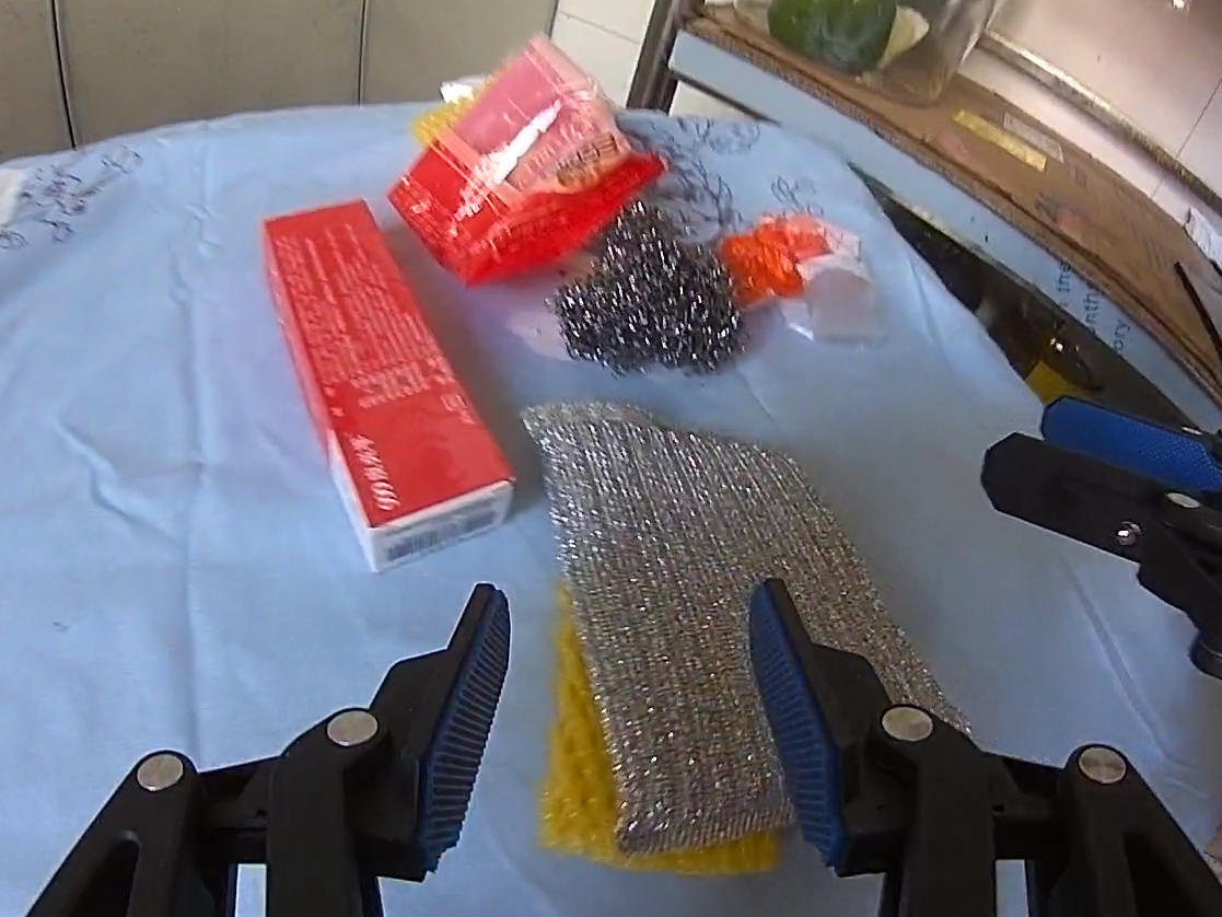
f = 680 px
gripper aperture needed for the steel wool ball? No need to be exact. Around 0.06 metres, I'd say.
Depth-wise, which is further back, the yellow sponge or the steel wool ball? It's the steel wool ball.
Please determine how far apart the light blue cloth-covered table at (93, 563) and the red plastic wrapper at (519, 182) are. No need to be exact. approx 0.19 metres
which one closer to camera, the red plastic wrapper or the red carton? The red carton is nearer.
